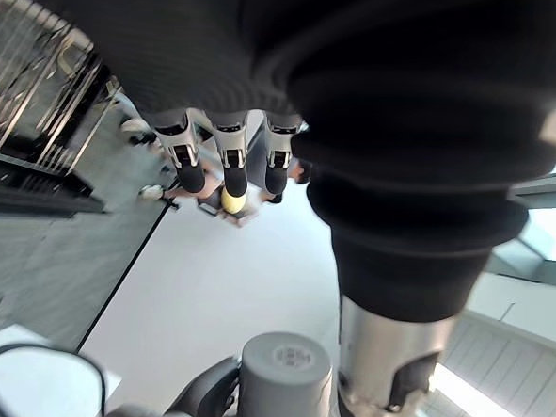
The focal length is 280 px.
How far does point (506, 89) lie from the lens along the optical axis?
0.040 m

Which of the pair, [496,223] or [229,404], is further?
[229,404]

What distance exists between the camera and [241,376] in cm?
8.8

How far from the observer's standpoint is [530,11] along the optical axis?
40mm

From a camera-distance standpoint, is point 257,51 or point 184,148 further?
point 184,148

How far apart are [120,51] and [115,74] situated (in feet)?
0.041

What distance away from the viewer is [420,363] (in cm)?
6.7

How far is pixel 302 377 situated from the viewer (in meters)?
0.089

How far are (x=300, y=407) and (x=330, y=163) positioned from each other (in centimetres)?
7.8

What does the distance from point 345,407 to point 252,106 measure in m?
0.102

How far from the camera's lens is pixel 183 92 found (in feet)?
0.296

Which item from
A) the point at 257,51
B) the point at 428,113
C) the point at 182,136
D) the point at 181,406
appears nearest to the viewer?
the point at 428,113

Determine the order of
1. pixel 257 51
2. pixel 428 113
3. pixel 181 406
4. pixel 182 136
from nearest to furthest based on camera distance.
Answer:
pixel 428 113
pixel 257 51
pixel 181 406
pixel 182 136

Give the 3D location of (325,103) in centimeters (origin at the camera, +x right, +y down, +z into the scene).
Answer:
(1.0, -2.1, 5.7)

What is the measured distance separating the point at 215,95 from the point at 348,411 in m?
0.106

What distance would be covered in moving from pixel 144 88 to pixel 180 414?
101 mm

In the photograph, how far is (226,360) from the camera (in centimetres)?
9.4

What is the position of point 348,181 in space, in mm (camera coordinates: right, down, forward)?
(14, -5, 57)

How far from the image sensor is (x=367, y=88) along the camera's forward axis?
0.049 m

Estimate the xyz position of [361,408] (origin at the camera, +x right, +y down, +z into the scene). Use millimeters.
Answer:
(25, 60, 81)

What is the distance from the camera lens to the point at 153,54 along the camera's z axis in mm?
78

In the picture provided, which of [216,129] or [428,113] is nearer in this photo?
[428,113]

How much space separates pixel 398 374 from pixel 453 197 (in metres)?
0.051
